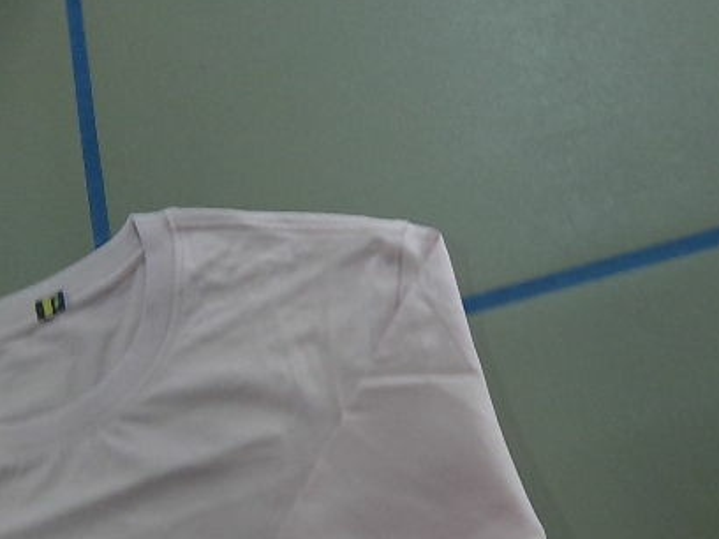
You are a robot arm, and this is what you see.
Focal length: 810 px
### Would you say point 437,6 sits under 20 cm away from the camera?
no

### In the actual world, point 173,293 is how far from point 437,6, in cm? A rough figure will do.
The distance is about 22 cm.

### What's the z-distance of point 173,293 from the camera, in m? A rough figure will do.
Point 173,293 sits about 0.45 m away.

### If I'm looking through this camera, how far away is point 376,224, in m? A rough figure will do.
I'd say 0.44 m.

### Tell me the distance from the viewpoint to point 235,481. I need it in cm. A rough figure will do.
It's roughly 40 cm from the lens.

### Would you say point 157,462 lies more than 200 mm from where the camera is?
yes

